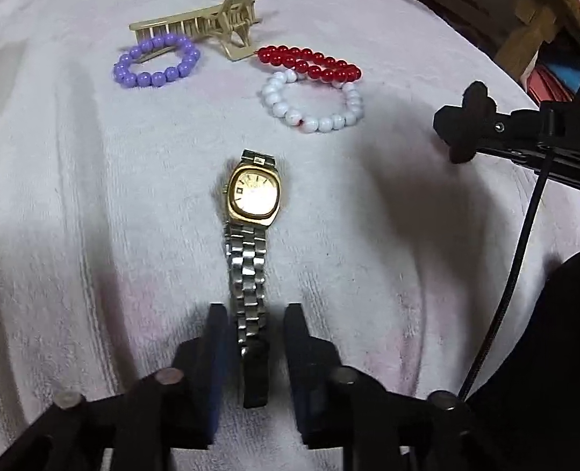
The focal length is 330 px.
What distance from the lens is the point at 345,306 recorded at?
14.0 centimetres

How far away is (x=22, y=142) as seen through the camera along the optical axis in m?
0.136

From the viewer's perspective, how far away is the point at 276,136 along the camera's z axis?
173mm

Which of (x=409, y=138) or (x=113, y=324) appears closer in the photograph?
(x=113, y=324)

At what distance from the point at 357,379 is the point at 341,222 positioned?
0.293ft

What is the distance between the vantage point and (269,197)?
0.142 metres

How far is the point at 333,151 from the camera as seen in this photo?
6.99 inches

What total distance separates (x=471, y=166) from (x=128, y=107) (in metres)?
0.230

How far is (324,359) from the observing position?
93 millimetres

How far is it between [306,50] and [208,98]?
0.091 m

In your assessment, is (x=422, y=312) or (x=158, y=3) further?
(x=158, y=3)

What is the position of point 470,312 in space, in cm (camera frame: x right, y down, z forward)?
(10.0, 4.2, 15.8)

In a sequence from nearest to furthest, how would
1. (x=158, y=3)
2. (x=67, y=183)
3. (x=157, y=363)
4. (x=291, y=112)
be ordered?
1. (x=157, y=363)
2. (x=67, y=183)
3. (x=291, y=112)
4. (x=158, y=3)

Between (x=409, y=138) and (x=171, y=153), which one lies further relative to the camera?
(x=409, y=138)

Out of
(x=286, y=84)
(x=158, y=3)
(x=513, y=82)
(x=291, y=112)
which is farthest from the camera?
(x=513, y=82)

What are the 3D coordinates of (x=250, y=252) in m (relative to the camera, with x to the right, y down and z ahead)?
(-0.016, 0.007, 0.134)

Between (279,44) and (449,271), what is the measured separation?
207mm

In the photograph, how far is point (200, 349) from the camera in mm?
92

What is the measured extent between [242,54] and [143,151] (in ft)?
0.375

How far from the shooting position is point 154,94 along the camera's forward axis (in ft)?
0.572

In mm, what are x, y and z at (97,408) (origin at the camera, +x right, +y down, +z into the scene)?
(-47, 45, 65)

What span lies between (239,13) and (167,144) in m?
0.138

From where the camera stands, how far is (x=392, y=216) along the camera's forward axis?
167mm
